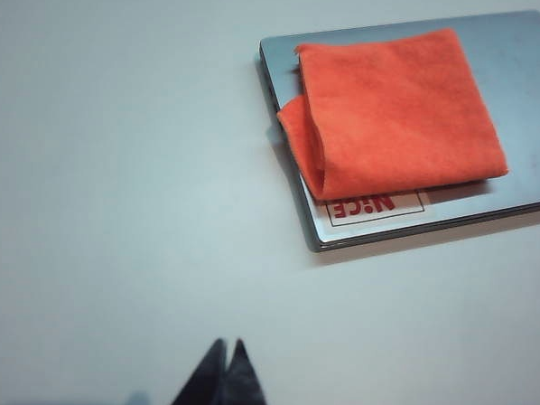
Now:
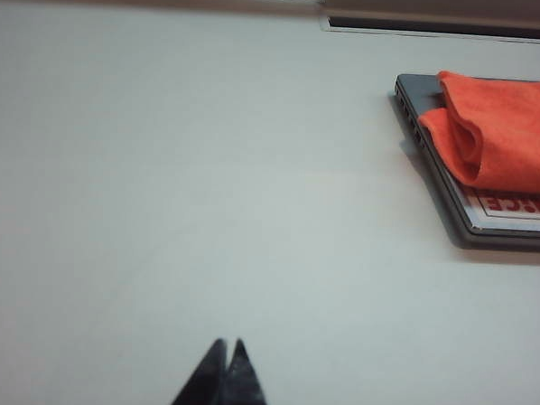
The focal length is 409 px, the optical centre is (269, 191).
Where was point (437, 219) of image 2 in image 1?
[297, 223]
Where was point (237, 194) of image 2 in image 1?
[113, 236]
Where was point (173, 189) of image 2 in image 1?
[48, 244]
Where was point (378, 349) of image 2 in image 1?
hidden
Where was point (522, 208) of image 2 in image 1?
[362, 209]
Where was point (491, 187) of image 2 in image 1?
[336, 198]
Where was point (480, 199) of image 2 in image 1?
[329, 207]
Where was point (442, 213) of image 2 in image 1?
[301, 216]
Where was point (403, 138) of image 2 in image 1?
[269, 124]
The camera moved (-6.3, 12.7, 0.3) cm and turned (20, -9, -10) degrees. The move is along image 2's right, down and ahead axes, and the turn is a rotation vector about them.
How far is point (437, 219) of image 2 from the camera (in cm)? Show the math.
In image 1: (297, 223)
Lens distortion: small
Without the rotation = (297, 223) rotated by (-20, 9, 10) degrees = (349, 391)
Disparity in y = 391 - 219 = 172 px
Pixels from centre = 391 - 191 = 200 px
Depth = (focal length × move down - pixels from centre × move ahead) / disparity = (409 × 12.7 - 200 × 0.3) / 172 = (5194.3 - 60) / 172 = 5134.3 / 172 = 29.9 cm
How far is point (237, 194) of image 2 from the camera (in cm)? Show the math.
In image 1: (113, 236)
Lens distortion: small
Without the rotation = (113, 236) rotated by (-20, 9, 10) degrees = (154, 361)
Disparity in y = 361 - 194 = 167 px
Pixels from centre = 361 - 191 = 170 px
Depth = (focal length × move down - pixels from centre × move ahead) / disparity = (409 × 12.7 - 170 × 0.3) / 167 = (5194.3 - 51) / 167 = 5143.3 / 167 = 30.8 cm
